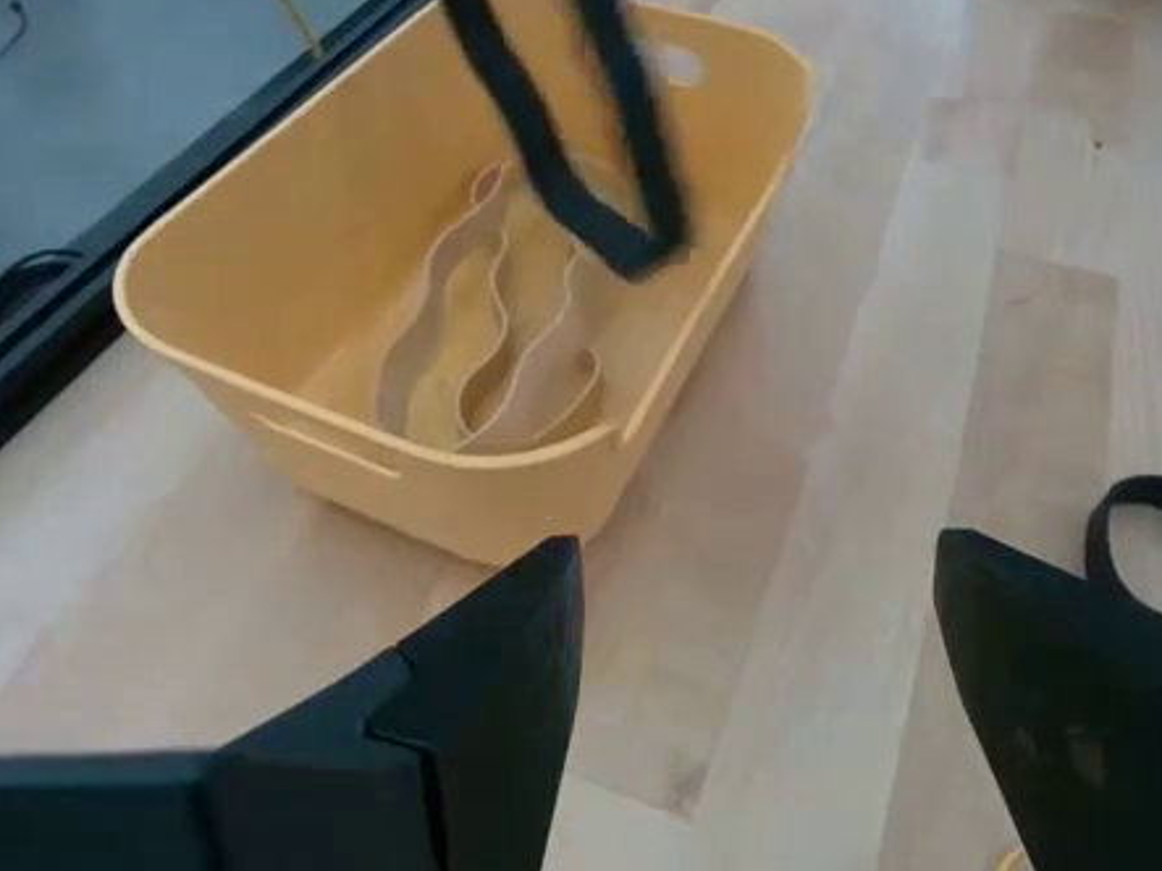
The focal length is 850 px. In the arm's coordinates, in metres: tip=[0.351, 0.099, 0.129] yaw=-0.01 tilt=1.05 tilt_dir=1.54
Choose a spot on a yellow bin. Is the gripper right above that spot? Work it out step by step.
Yellow bin: at (263, 282)
Where the gripper would land: (697, 832)
Error right in the image ≈ -0.137 m
Error up in the image ≈ 0.146 m
Image right, in the arm's axes = (cos(yaw), sin(yaw)) = (cos(-0.01), sin(-0.01)) = (1.000, -0.010)
Image up, in the arm's axes = (-sin(yaw), cos(yaw)) = (0.010, 1.000)
Move = error right × image right + error up × image up = -0.137 × (1.000, -0.010) + 0.146 × (0.010, 1.000) = (-0.136, 0.147) m
Goal = tip + move = (0.351, 0.099) + (-0.136, 0.147) = (0.215, 0.246) m
Length of the move = √((-0.136)² + 0.147²) = 0.200 m
Lined up (within 0.02 m)? 0.200 ≥ 0.02, so no
